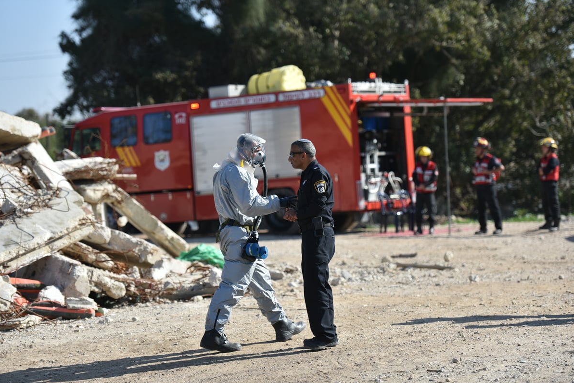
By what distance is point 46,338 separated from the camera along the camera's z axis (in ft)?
42.3

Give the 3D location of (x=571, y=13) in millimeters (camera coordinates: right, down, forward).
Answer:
(7716, -4837, 36938)

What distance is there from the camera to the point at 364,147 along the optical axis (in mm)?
29719

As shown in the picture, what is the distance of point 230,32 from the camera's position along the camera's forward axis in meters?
45.4

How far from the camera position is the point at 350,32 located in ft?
123

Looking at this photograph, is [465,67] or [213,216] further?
[465,67]

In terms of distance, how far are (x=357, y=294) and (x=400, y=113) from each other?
47.3ft

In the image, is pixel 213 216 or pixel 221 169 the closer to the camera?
pixel 221 169

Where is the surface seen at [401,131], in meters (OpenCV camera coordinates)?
(2.57, -1.34, 30.38)

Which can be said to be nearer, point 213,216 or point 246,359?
point 246,359

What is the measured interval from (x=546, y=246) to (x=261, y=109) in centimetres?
897

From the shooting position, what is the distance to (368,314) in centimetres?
1372

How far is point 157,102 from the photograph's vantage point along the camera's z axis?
149 ft

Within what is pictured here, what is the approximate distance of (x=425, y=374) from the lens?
359 inches

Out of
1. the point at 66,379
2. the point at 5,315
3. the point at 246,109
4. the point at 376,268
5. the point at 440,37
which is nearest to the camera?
the point at 66,379

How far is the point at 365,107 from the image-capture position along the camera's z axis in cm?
2898

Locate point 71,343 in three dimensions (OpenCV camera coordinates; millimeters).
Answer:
(-1972, 1389, 12453)

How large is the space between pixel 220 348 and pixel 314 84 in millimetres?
19472

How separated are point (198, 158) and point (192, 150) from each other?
0.33 metres

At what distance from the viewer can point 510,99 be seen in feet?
125

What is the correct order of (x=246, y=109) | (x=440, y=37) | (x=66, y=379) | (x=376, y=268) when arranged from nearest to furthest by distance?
(x=66, y=379)
(x=376, y=268)
(x=246, y=109)
(x=440, y=37)

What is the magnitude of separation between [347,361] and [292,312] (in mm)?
4353

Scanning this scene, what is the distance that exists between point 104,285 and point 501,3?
26.8m
